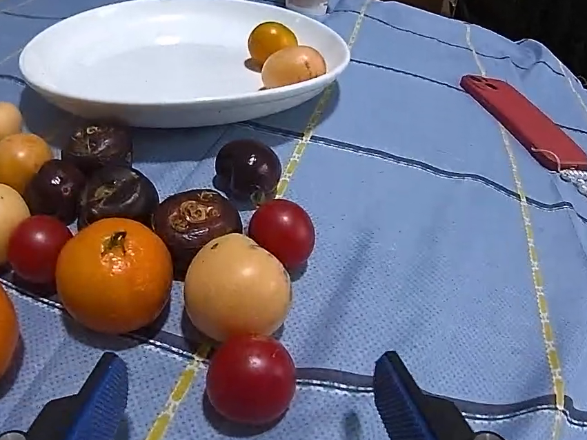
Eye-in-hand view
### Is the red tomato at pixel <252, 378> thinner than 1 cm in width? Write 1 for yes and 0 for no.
0

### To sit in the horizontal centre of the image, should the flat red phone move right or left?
left

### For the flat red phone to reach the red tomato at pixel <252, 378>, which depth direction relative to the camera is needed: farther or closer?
closer

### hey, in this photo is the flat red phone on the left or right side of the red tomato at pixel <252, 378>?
right

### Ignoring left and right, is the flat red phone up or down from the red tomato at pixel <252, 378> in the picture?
up

